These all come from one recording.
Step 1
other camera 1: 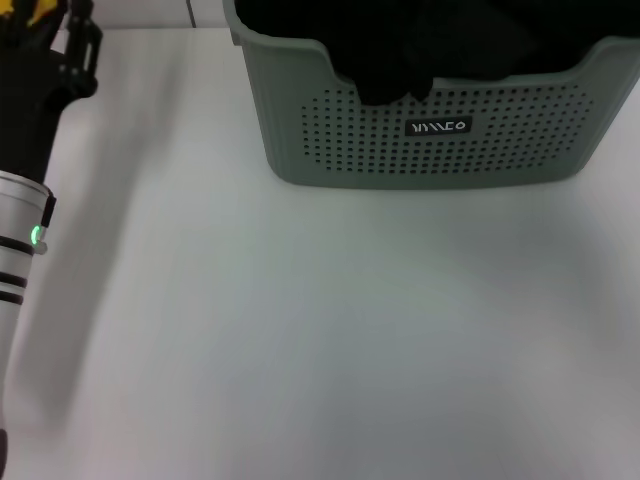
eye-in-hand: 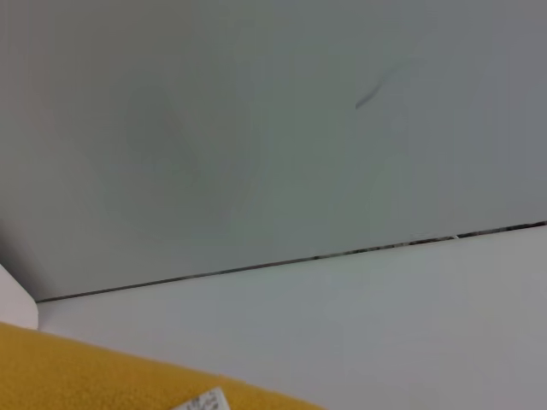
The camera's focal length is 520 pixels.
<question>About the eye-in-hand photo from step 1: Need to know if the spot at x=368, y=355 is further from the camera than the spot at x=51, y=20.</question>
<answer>yep</answer>
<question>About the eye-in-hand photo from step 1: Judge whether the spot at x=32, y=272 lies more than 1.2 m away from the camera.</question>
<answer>nope</answer>
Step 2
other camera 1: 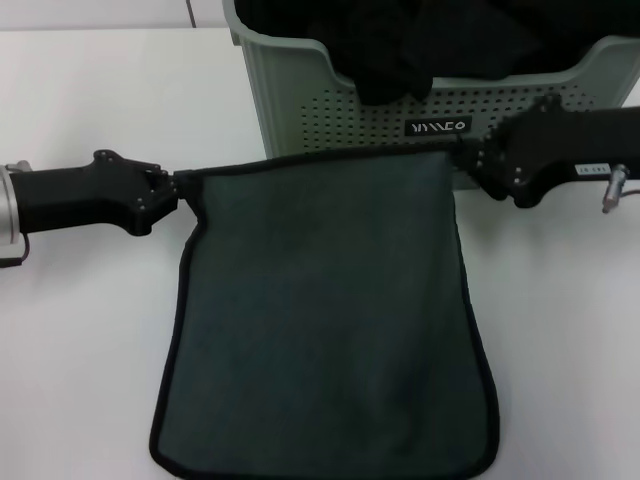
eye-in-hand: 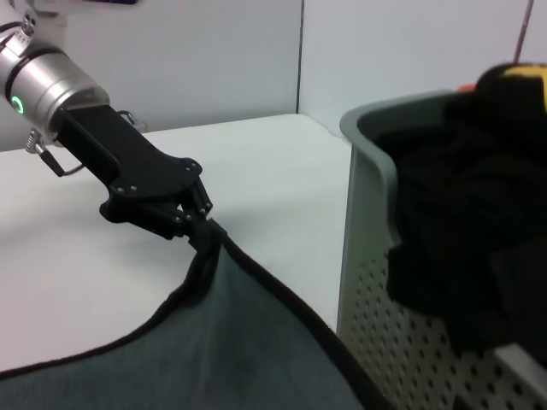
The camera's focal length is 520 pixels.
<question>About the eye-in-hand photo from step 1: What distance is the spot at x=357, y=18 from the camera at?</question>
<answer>about 0.384 m</answer>
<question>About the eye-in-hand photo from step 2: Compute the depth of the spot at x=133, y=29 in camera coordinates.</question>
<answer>about 0.744 m</answer>
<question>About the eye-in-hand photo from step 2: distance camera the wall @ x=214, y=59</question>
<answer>about 0.824 m</answer>
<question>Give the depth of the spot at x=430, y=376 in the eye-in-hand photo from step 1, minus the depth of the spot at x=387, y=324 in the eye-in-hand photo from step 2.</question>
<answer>0.143 m</answer>
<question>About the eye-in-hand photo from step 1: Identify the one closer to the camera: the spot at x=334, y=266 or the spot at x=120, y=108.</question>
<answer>the spot at x=120, y=108</answer>
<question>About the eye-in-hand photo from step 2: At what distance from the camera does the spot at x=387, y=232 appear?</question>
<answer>about 0.266 m</answer>
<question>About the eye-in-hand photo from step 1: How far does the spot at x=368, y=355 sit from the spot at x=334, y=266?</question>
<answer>about 0.112 m</answer>
